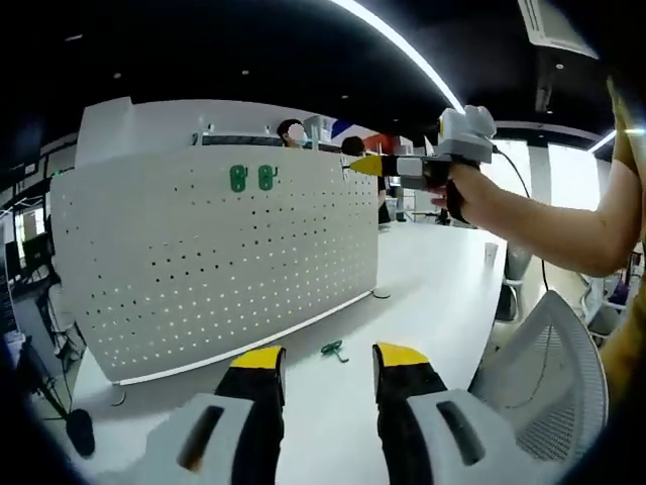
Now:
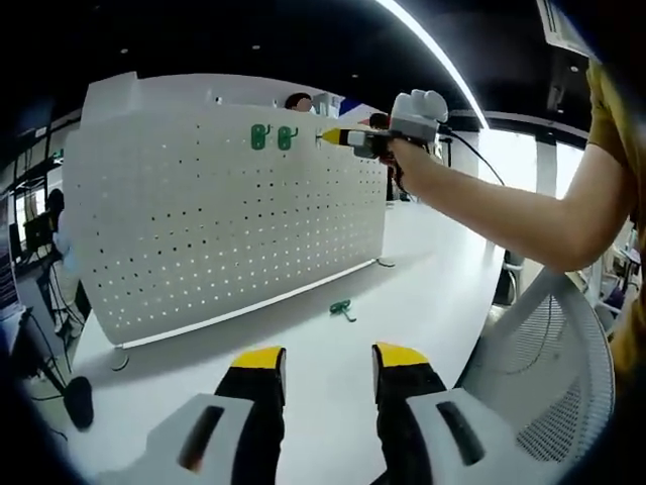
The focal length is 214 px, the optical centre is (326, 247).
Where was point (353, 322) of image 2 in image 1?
[346, 363]
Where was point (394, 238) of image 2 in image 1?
[389, 265]
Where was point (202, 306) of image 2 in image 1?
[194, 349]
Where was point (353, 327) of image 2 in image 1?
[347, 367]
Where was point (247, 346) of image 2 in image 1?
hidden
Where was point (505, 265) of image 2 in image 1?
[505, 280]
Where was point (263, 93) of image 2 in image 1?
[255, 118]
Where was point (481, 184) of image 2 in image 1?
moved
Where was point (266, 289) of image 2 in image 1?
[256, 331]
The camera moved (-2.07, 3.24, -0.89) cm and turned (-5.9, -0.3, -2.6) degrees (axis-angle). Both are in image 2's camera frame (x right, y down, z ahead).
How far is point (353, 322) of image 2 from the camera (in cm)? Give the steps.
In image 1: (346, 363)
Lens distortion: too large to triangulate
Estimated depth ≈ 36.1 cm
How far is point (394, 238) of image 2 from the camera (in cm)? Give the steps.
In image 1: (389, 265)
Lens distortion: small
Corrected for the turn = (389, 265) rotated by (5.9, 0.3, 2.6) degrees = (390, 246)
Disparity in y = 246 - 238 = 8 px, too small to triangulate
Estimated depth ≈ 83.8 cm
